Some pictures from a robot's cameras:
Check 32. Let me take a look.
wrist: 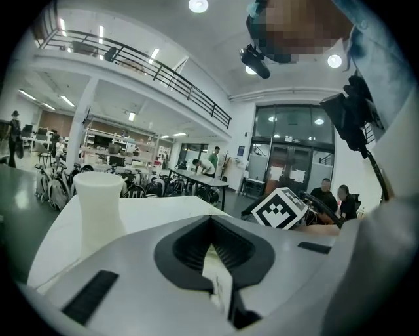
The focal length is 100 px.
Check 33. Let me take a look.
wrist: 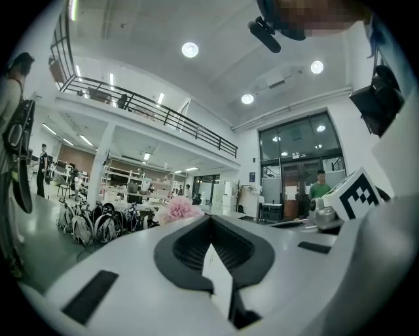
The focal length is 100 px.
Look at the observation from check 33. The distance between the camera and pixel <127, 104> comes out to 211 centimetres.
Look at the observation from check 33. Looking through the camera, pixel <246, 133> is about 496 centimetres away.
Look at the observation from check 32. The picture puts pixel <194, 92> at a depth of 304 centimetres.
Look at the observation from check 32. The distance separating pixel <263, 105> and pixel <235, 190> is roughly 425 centimetres.
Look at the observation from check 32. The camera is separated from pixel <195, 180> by 144 centimetres.
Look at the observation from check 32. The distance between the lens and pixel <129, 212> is 31 centimetres.
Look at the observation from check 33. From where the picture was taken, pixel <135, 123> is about 218 centimetres away.
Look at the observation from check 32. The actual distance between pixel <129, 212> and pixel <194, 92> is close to 399 centimetres.
